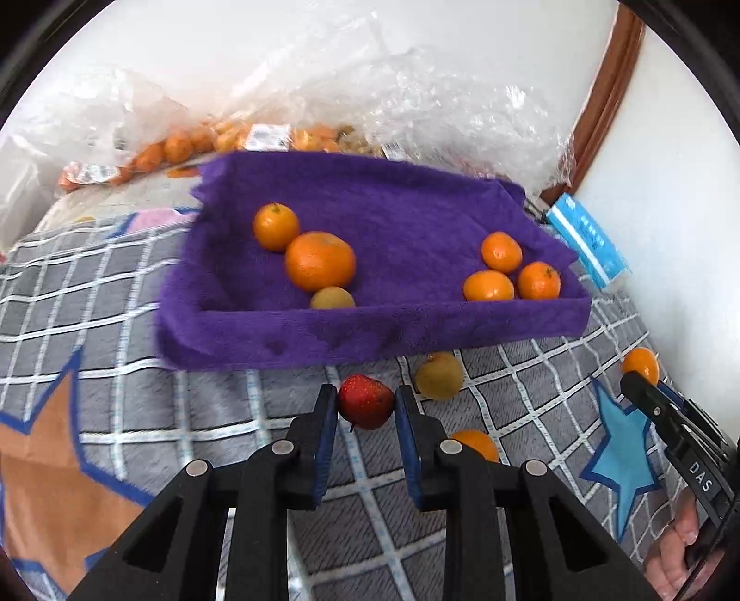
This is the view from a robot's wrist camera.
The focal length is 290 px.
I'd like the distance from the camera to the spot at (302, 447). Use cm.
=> 7.7 cm
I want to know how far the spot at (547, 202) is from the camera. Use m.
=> 0.556 m
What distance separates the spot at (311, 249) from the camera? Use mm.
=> 153 mm
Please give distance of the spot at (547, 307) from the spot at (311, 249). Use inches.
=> 6.8 in
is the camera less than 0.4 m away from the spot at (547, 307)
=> yes
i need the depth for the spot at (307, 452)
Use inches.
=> 3.0 in
